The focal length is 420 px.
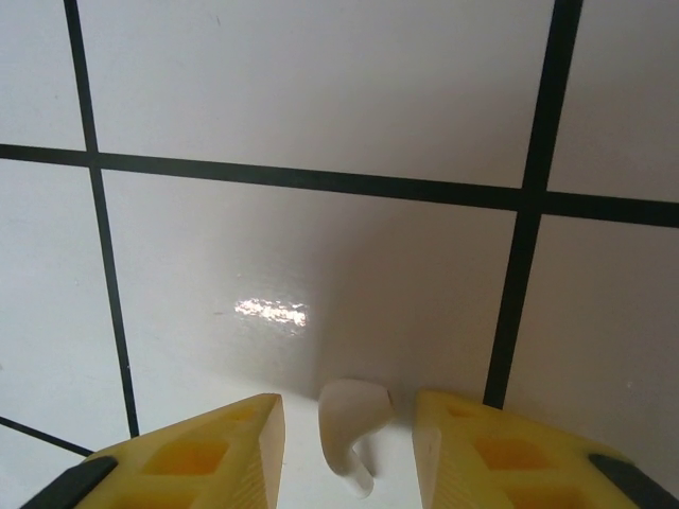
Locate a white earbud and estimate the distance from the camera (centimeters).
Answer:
[355,419], 9.1 centimeters

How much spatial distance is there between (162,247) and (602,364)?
3.88 inches

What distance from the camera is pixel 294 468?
11.1 cm

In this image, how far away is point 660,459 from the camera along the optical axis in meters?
0.078

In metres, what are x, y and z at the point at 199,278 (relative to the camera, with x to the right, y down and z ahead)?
(-0.034, 0.005, 0.102)

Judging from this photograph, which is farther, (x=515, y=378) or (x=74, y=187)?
(x=74, y=187)

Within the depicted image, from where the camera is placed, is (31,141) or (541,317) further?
(31,141)

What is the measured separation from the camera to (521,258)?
0.075 meters

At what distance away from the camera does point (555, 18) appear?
6.3 cm

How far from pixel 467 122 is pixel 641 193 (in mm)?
30

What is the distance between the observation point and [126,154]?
9.9 cm

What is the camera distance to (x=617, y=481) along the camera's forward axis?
0.184 feet

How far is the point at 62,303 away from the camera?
0.124 meters

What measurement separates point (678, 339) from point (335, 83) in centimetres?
7.5

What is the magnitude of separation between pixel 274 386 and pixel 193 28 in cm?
8.2

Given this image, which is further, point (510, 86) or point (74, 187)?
point (74, 187)

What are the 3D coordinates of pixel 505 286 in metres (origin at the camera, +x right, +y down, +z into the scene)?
(0.031, 0.005, 0.078)

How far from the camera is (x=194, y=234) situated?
0.325 feet
